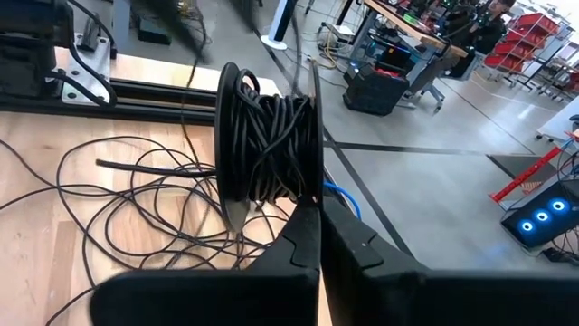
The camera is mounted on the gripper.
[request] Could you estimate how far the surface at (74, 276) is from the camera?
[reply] Maybe 0.246 m.
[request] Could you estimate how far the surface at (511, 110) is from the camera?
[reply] Maybe 4.808 m.
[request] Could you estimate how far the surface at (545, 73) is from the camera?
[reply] Maybe 4.819 m.
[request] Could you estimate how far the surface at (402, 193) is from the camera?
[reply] Maybe 2.005 m.
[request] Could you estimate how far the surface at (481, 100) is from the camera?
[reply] Maybe 4.657 m.
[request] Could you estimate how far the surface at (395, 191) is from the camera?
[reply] Maybe 1.995 m.
